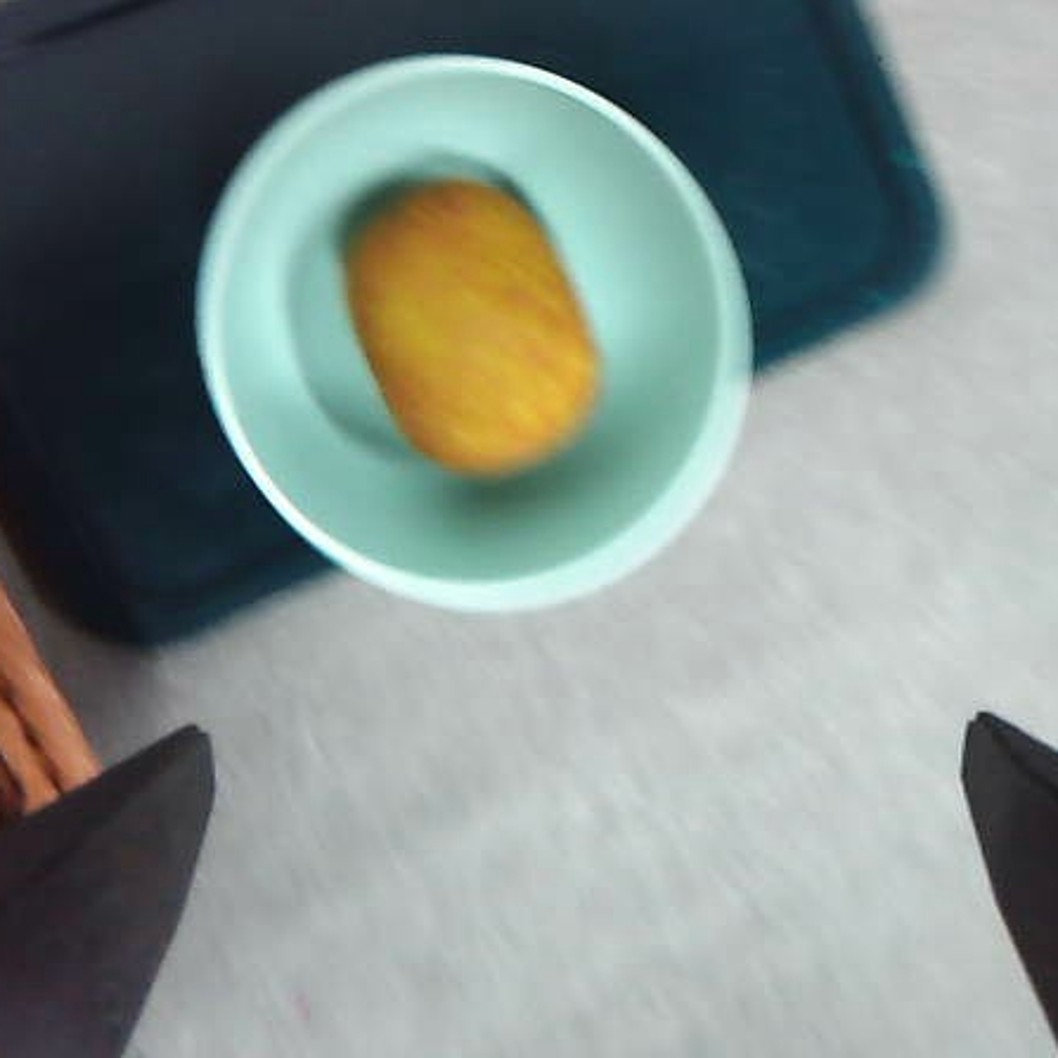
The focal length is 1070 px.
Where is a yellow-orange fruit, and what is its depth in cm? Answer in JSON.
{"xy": [474, 325], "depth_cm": 25.6}
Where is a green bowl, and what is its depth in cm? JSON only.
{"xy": [647, 502], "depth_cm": 26.2}
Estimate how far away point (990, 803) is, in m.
0.115
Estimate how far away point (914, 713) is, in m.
0.331
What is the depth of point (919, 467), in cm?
33.0
